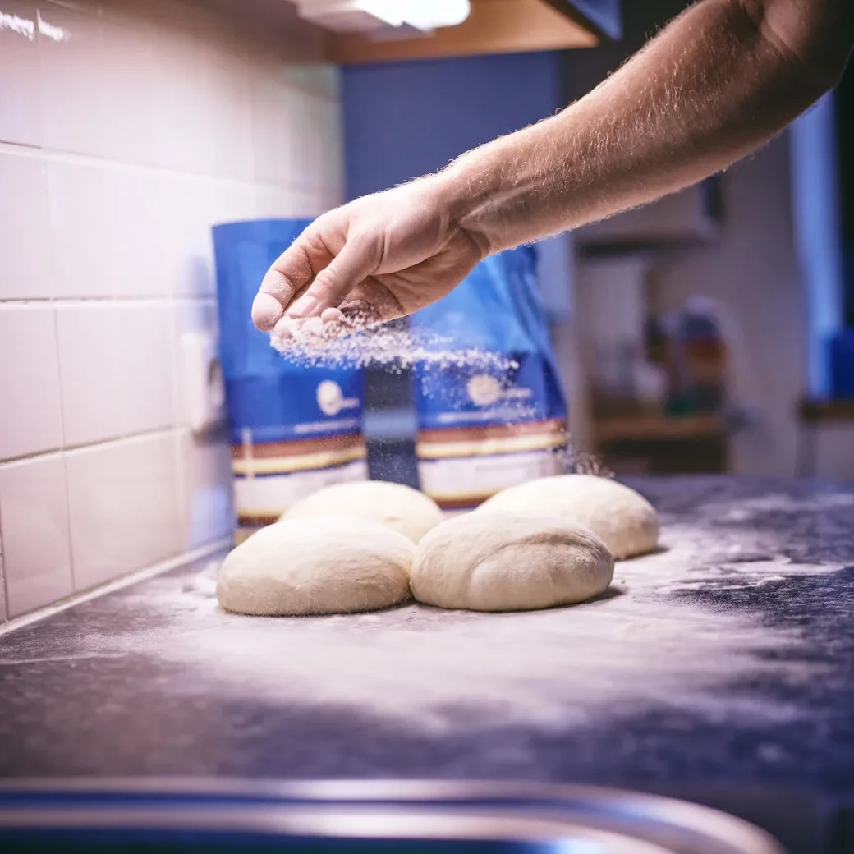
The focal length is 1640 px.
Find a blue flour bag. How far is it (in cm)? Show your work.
Pixel: (279, 391)
Opposite edges: (241, 222), (302, 496)
Size in pixels = √((302 − 241)² + (496 − 222)²) = 281 px
True size ≈ 24.4 cm
Depth = focal length × true size / size in pixels = 1640 × 24.4 / 281 = 142.4 cm
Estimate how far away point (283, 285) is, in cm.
122.7
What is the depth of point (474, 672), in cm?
103.5
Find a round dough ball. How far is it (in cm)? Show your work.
Pixel: (508, 563)
Opposite edges: (412, 565), (612, 562)
Size in pixels = √((612 − 412)² + (565 − 562)²) = 200 px
True size ≈ 14.3 cm
Depth = focal length × true size / size in pixels = 1640 × 14.3 / 200 = 117.3 cm
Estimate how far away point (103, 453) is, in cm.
132.6
